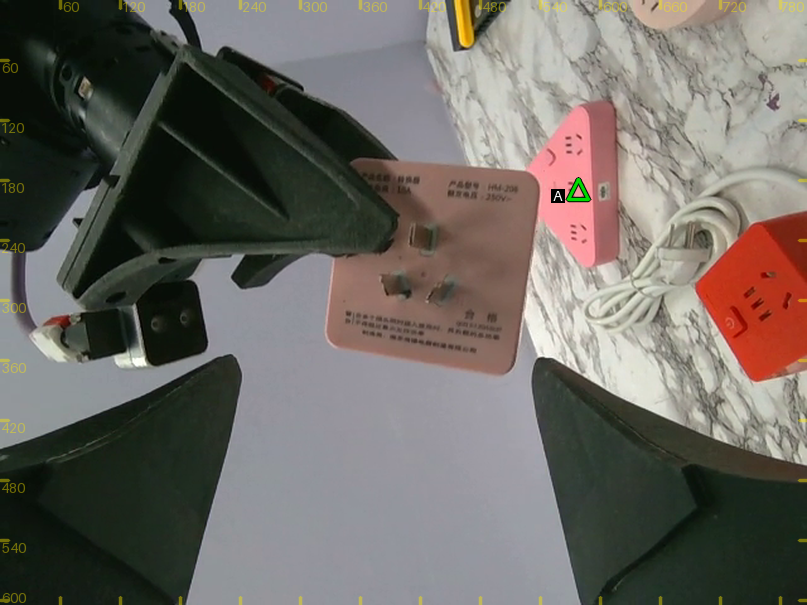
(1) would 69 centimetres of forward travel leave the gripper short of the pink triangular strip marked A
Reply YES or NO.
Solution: NO
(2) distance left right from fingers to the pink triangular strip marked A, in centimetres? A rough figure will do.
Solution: right 17
